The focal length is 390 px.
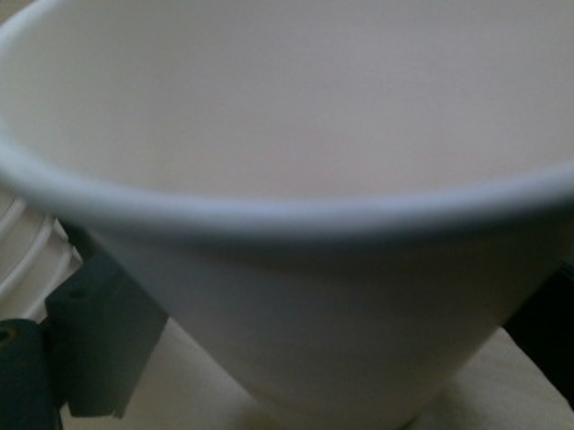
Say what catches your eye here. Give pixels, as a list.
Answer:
- cup (336, 233)

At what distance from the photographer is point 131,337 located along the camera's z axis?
0.236ft

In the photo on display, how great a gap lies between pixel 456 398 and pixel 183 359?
3.44 inches

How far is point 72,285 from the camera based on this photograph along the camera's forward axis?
68 millimetres

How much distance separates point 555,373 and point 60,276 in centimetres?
13.1

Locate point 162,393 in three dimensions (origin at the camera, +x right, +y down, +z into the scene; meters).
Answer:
(-0.041, 0.058, 0.128)

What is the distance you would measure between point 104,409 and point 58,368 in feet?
0.038

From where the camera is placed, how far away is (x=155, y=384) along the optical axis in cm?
12.9

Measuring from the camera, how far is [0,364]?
0.181ft

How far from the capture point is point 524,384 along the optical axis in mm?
107

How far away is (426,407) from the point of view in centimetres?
11.3

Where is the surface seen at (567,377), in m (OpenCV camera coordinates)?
(0.050, 0.029, 0.068)

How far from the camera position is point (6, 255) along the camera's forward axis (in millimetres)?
107

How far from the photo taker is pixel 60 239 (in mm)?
121

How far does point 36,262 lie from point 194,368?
0.195 ft
